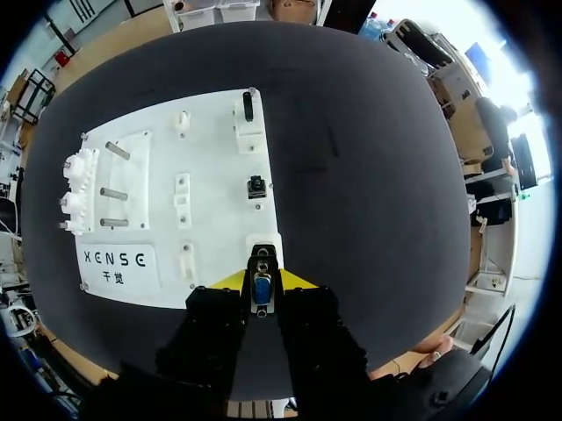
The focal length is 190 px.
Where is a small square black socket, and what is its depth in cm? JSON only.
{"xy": [256, 186], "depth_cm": 16.5}
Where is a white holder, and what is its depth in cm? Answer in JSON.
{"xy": [250, 140], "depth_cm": 18.0}
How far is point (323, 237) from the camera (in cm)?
19.9
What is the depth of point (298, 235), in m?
0.20
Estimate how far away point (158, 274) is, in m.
0.17
